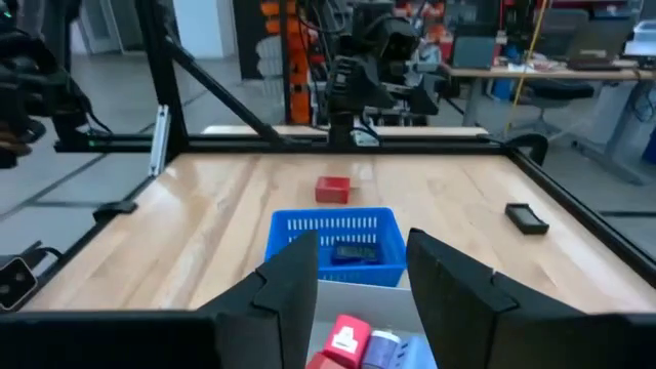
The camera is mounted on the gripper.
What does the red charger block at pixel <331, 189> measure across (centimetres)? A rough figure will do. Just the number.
5
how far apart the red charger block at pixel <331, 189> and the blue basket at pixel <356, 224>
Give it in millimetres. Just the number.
115
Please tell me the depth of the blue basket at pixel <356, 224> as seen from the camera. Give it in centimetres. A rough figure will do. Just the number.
43
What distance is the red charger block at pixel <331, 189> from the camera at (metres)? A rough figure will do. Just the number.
0.53
